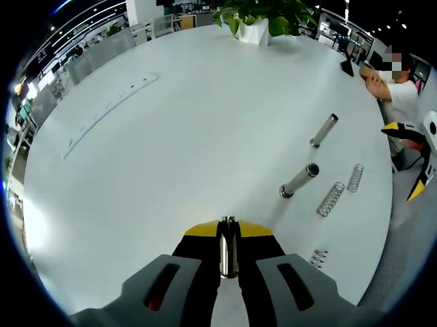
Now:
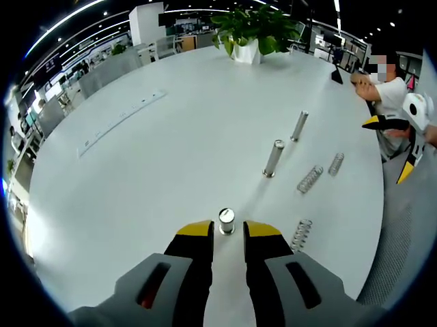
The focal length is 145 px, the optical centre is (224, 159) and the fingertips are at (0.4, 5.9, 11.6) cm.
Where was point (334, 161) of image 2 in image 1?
[353, 175]
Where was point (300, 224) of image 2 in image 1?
[316, 251]
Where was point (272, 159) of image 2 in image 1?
[296, 182]
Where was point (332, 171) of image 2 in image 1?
[351, 187]
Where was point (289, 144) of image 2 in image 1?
[308, 152]
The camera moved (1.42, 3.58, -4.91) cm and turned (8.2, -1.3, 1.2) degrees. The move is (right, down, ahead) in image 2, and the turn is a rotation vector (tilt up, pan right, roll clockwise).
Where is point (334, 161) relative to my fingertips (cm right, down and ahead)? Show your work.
In image 1: (353, 175)
Lens distortion: too large to triangulate
Depth by eye ≈ 18.7 cm
Right of the camera ≈ 18.0 cm
Down from the camera ≈ 0.4 cm
Offset = (right, down, depth) - fingertips = (18.0, 0.4, 18.7) - (0.4, 5.9, 11.6) = (17.6, -5.5, 7.1) cm
If I closed now, would that point be between the fingertips? no
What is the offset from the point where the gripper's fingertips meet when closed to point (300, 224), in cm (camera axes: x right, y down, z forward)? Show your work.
In image 1: (316, 251)
Lens distortion: too large to triangulate
Depth by eye ≈ 14.3 cm
Right of the camera ≈ 9.0 cm
Down from the camera ≈ 7.8 cm
Offset = (right, down, depth) - fingertips = (9.0, 7.8, 14.3) - (0.4, 5.9, 11.6) = (8.6, 1.9, 2.7) cm
If I closed now, would that point be between the fingertips? no
